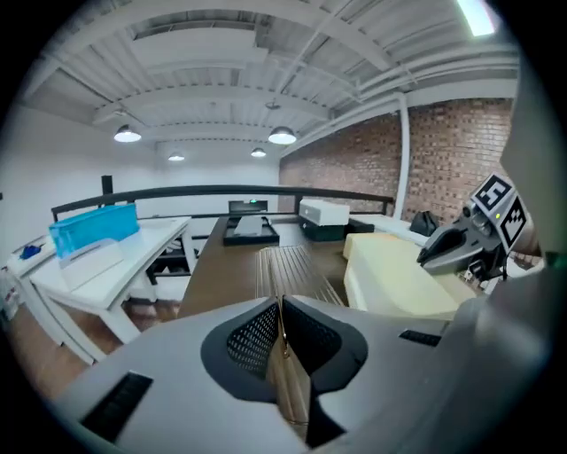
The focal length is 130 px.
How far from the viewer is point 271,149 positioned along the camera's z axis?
504.5cm

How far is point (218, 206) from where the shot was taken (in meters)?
4.99

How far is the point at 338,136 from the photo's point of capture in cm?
244.2

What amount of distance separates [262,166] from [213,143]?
7.039 ft

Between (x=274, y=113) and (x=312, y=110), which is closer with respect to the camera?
(x=312, y=110)

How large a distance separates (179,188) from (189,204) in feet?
14.86

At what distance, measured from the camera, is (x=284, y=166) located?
514.7 centimetres

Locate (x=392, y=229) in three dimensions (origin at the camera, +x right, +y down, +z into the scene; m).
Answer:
(0.778, 0.029, 0.791)

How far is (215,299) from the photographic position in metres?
0.24

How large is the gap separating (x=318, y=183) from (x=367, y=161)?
1472 millimetres

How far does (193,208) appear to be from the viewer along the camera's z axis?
4.48 metres

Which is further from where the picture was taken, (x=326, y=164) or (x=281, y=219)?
(x=326, y=164)

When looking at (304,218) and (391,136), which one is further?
(391,136)

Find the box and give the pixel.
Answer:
[400,279]

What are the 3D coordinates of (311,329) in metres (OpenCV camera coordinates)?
(0.018, 0.066, 0.071)

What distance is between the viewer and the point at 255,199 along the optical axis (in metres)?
6.12

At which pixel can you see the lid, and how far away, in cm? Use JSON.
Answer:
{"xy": [289, 267], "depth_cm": 37.6}

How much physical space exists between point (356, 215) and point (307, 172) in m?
2.84

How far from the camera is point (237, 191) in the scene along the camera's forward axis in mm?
958
